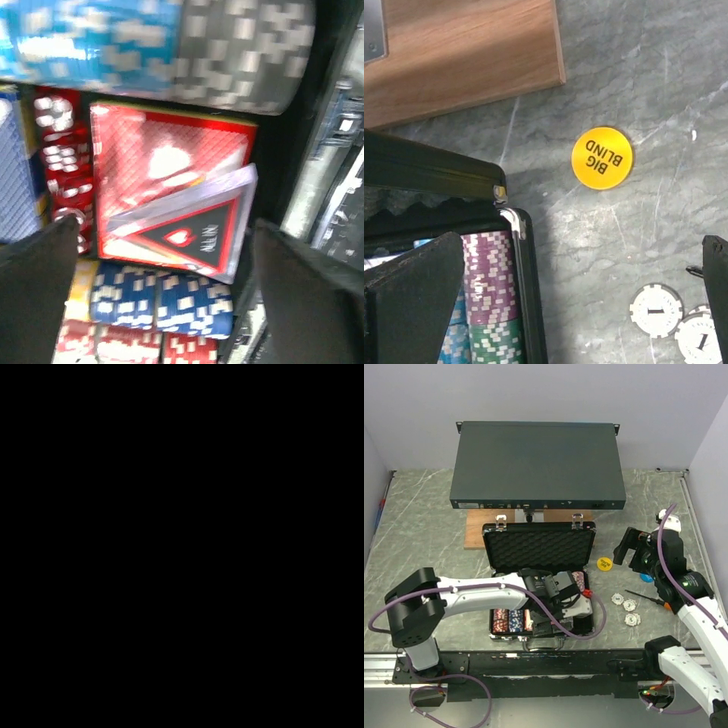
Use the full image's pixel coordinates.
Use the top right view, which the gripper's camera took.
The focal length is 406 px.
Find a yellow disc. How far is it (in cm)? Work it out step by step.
Pixel: (601, 158)
Edges: (602, 126), (602, 189)
Size in pixels = 189 - 126 = 63 px
Real size: about 5.1 cm
Depth = focal length * real size / size in pixels = 406 * 5.1 / 63 = 32.9 cm
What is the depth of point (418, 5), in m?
0.377
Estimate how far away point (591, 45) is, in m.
0.338
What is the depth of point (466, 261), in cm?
30.4
